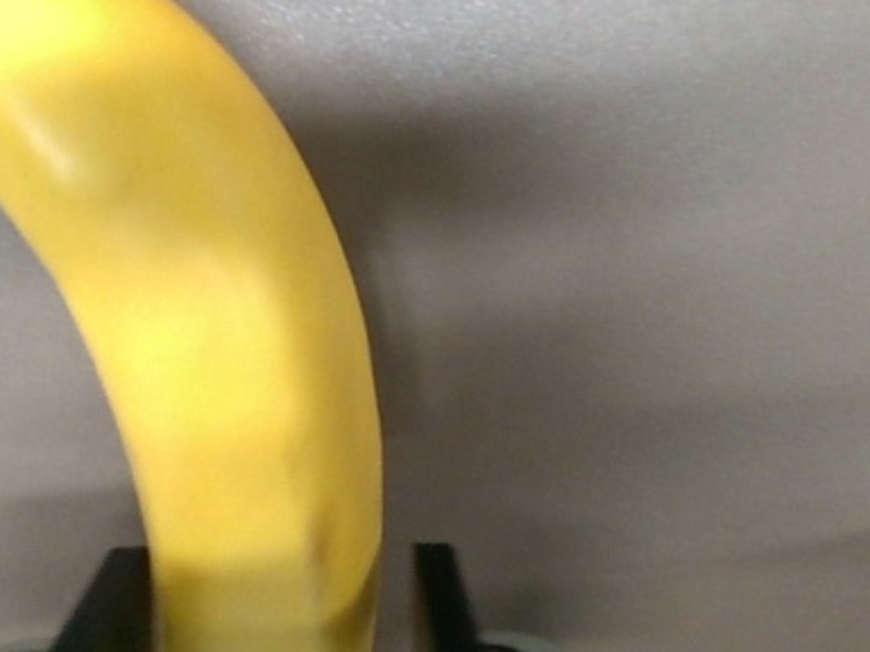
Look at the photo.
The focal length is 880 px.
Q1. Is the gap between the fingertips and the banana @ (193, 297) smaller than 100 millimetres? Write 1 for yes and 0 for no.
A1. 1

